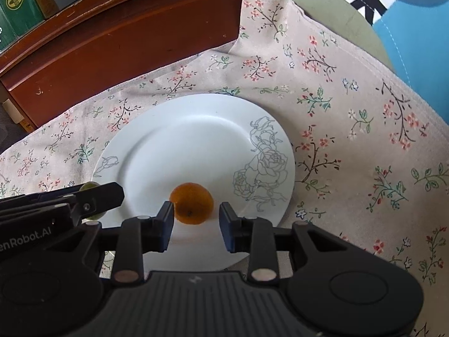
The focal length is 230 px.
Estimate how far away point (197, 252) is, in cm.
16.8
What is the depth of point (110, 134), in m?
0.304
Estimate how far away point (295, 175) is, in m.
0.195
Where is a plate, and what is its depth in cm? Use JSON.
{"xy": [192, 136], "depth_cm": 25.3}
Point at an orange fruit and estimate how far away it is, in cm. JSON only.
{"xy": [192, 202], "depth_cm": 14.5}
